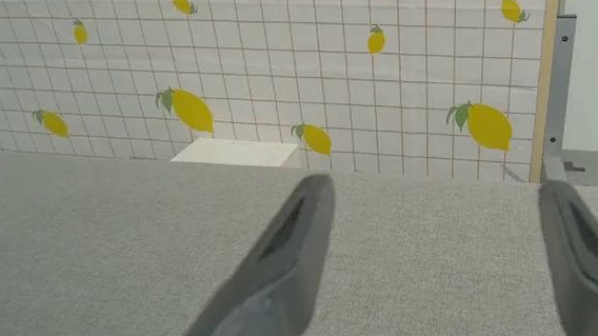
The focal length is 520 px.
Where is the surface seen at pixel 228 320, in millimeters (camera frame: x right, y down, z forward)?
(-10, 22, 81)

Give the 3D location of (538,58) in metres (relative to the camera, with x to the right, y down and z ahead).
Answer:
(0.400, -0.185, 0.806)

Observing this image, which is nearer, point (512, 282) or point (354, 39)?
point (512, 282)

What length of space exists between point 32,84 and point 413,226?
3.621ft

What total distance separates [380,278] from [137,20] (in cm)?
89.5

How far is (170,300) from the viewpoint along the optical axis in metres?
0.338

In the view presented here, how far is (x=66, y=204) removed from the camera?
0.476 m

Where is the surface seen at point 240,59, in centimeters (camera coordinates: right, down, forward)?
(-10.7, -20.7, 102.6)

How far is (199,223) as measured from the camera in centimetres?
41.6

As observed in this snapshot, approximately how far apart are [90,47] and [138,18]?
0.140m

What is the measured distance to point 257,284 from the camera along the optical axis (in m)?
0.087

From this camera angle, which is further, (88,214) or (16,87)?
(16,87)

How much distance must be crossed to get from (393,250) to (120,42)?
91.0 cm

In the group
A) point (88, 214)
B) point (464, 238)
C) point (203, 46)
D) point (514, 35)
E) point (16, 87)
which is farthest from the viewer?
point (16, 87)

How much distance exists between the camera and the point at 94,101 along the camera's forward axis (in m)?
1.205

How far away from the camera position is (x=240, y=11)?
978 mm

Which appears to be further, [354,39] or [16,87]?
[16,87]

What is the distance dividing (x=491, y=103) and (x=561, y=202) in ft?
2.773

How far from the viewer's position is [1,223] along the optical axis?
45.9cm

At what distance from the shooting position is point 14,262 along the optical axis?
402 mm

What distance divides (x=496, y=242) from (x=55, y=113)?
3.738 ft

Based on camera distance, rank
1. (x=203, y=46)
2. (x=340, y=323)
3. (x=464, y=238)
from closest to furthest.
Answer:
1. (x=340, y=323)
2. (x=464, y=238)
3. (x=203, y=46)

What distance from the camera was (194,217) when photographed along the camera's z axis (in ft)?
1.401
